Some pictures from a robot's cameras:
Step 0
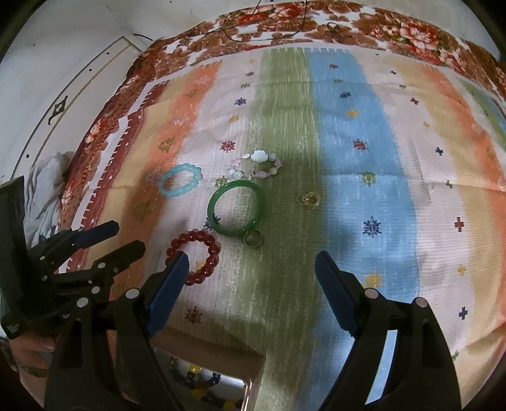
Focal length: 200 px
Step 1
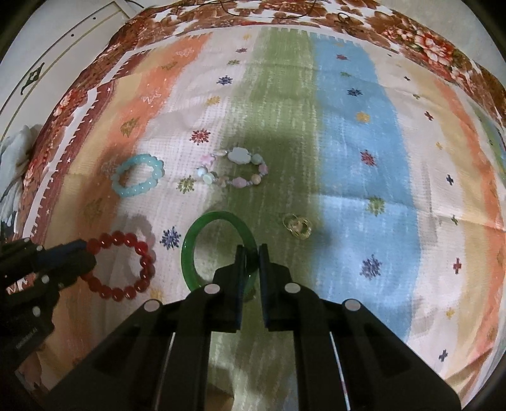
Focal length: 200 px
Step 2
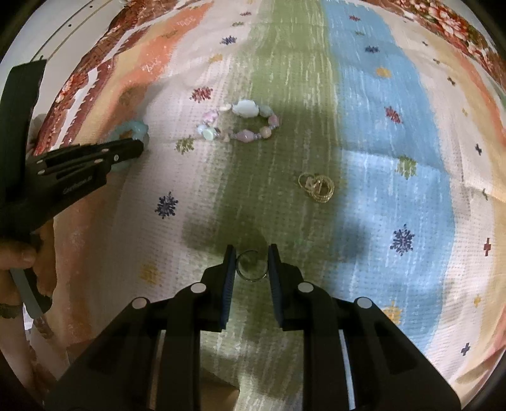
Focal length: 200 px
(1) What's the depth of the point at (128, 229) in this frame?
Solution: The point at (128, 229) sits about 15.3cm away.
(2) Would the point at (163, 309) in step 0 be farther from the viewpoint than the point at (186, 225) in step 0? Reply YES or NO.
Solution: NO
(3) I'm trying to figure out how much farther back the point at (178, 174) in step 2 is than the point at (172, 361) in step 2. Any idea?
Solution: 11.6cm behind.
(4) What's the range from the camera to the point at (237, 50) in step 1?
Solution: Around 27.7cm.
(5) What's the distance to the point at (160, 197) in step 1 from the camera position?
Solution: Around 18.9cm.
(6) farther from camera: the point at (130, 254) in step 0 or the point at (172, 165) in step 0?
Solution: That's the point at (172, 165) in step 0.
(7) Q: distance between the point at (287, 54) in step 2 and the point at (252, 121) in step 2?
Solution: Best guess: 10.6cm.
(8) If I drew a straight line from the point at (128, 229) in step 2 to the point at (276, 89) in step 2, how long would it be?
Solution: Roughly 18.9cm in a straight line.
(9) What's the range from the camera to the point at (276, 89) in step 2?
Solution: Its depth is about 15.8cm.
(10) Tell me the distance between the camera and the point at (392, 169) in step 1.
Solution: 17.4cm or so.
